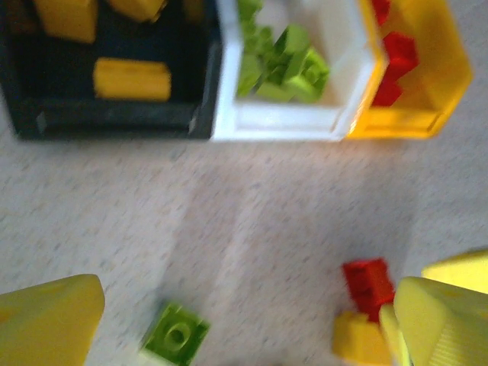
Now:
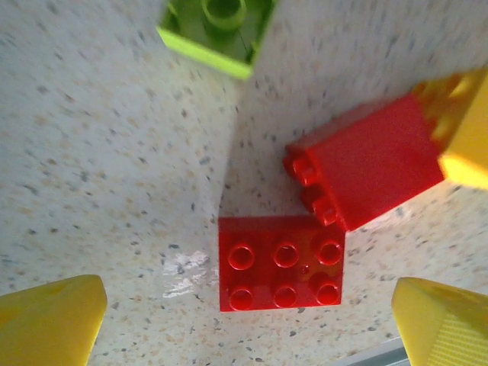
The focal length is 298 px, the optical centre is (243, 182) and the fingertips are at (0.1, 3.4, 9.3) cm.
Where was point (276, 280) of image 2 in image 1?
out of view
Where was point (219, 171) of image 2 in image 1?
out of view
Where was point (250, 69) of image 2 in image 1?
out of view
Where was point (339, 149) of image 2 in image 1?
out of view
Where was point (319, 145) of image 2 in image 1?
out of view
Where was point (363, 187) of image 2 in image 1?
out of view
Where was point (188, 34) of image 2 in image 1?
[158, 352]
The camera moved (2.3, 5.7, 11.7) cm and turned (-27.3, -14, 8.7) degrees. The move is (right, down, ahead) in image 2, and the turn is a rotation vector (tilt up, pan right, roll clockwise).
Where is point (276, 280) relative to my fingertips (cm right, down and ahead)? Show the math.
Same point in image 1: out of view, so can't triangulate
Depth by eye: about 11.0 cm
Right of the camera = (x - centre x) * depth / focal length = (276 - 243) * 11.0 / 298 = 1.2 cm
Down from the camera = (y - centre y) * depth / focal length = (280 - 182) * 11.0 / 298 = 3.6 cm
From the fingertips = (right, down, depth) - fingertips = (1.2, 3.6, 11.0) - (0.1, 3.4, 9.3) = (1.1, 0.2, 1.7) cm
Between the fingers? maybe
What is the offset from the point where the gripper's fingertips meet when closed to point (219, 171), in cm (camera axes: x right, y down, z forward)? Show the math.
Same point in image 1: out of view, so can't triangulate
Depth by eye: about 12.1 cm
Right of the camera = (x - centre x) * depth / focal length = (219 - 243) * 12.1 / 298 = -1.0 cm
Down from the camera = (y - centre y) * depth / focal length = (171 - 182) * 12.1 / 298 = -0.4 cm
From the fingertips = (right, down, depth) - fingertips = (-1.0, -0.4, 12.1) - (0.1, 3.4, 9.3) = (-1.1, -3.8, 2.8) cm
Between the fingers? no
